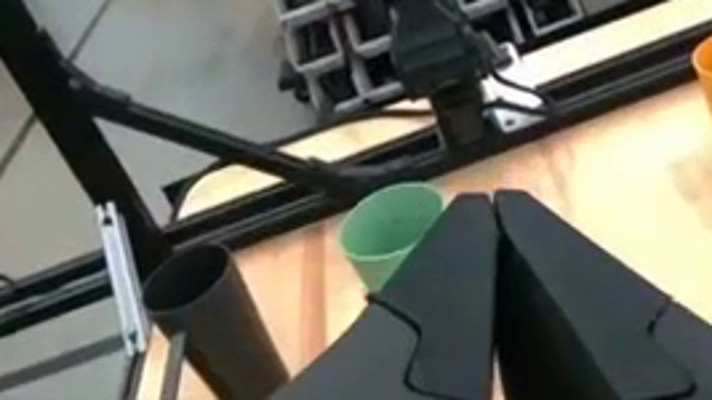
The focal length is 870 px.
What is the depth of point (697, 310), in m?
0.625
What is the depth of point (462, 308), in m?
0.073
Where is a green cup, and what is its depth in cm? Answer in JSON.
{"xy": [390, 220], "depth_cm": 67.4}
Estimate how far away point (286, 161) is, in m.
0.877
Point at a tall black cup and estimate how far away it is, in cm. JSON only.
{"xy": [196, 292], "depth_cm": 67.1}
